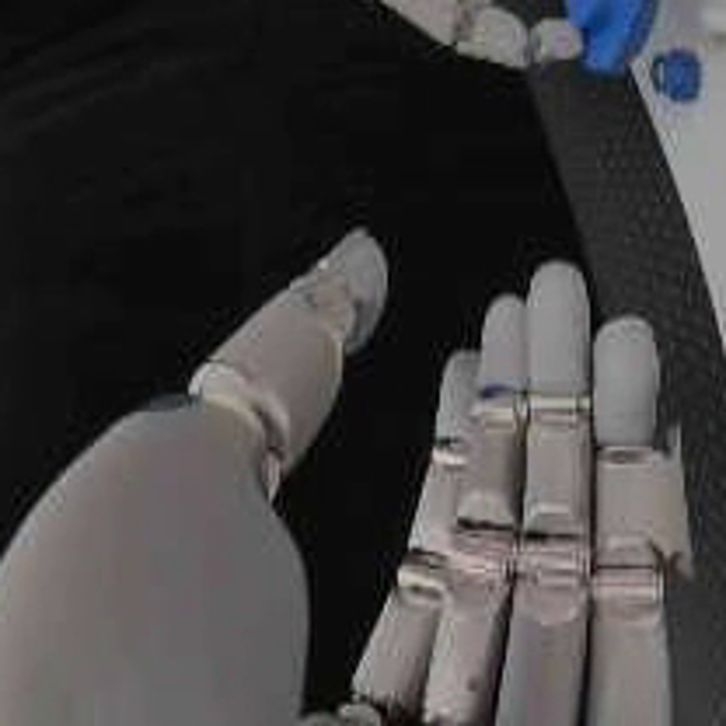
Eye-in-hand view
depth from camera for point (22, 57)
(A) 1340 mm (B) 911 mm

A

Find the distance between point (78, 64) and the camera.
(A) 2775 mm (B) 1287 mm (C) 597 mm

B

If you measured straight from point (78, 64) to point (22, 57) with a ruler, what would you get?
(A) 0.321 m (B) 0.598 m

A

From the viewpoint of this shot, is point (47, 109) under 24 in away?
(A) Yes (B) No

B

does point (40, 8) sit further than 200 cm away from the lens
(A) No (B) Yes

A

